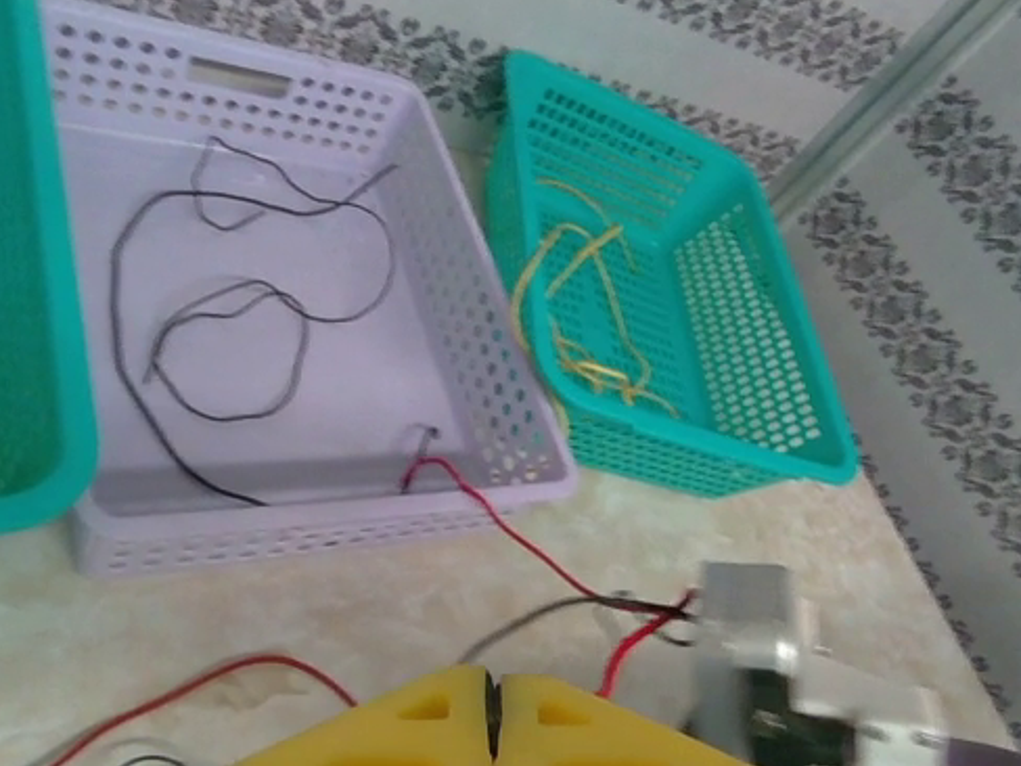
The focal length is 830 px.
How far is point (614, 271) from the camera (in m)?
0.734
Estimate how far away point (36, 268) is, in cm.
34.6
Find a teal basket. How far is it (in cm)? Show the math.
Position in the image: (708, 291)
Edge pixels: (572, 73), (729, 493)
Size in pixels = sqrt((729 - 572)^2 + (493 - 73)^2) = 448 px
Physical size: about 35.9 cm
Depth = focal length * physical size / size in pixels = 830 * 35.9 / 448 = 66.5 cm
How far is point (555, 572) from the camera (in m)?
0.522
